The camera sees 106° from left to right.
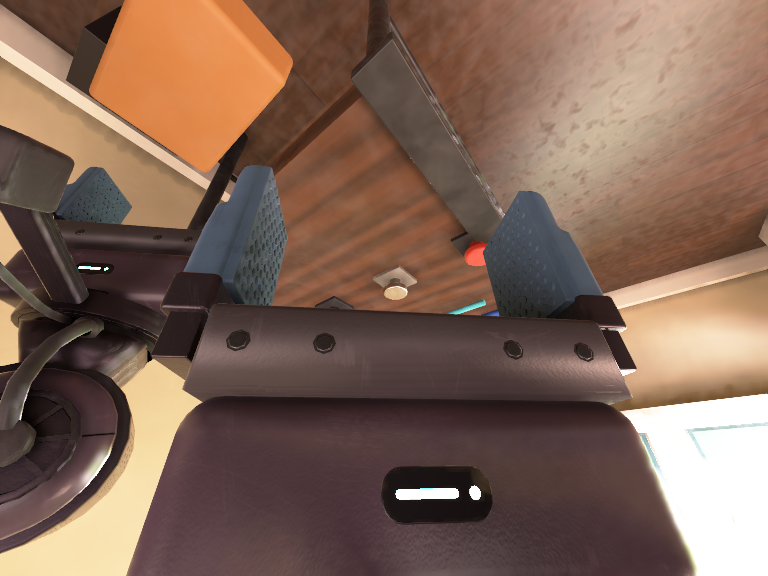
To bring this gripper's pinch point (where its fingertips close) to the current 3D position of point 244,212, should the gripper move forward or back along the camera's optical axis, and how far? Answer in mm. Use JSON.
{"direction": "back", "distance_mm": 36}

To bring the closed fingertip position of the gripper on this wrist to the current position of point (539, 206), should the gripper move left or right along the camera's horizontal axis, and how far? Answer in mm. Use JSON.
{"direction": "right", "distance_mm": 54}

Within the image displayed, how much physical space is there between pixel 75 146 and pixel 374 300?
1072 millimetres

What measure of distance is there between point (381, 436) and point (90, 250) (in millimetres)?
210

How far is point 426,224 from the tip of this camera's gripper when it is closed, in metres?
0.322

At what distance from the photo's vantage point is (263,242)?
0.326ft

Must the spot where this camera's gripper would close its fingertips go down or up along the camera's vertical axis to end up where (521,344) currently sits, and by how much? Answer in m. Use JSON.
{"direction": "down", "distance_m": 0.045}

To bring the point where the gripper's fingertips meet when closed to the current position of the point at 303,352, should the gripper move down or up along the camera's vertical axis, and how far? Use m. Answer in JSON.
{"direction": "down", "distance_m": 0.045}

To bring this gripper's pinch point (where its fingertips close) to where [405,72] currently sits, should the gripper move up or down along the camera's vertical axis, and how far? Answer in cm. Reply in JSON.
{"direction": "up", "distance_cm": 16.6}

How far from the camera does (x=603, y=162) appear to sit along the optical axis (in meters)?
1.205

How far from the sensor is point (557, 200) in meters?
1.363

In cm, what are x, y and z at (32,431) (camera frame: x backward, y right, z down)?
(-11.1, -13.2, 5.4)

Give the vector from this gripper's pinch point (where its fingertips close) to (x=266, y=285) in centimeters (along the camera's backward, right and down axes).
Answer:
(2.1, -4.7, 3.0)

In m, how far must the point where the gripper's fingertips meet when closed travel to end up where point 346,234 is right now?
0.336

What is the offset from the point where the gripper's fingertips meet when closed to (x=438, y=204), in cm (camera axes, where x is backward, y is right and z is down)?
(-28.0, 7.1, -8.5)

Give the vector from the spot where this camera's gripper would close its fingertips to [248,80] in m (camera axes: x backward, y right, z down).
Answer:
(-0.110, -0.114, -0.137)

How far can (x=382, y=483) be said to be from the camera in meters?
0.049

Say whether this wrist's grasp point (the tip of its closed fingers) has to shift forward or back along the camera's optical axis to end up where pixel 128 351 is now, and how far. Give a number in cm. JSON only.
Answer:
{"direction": "forward", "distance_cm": 2.4}

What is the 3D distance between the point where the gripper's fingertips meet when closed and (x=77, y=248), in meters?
0.189

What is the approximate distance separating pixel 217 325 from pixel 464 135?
4.075 feet
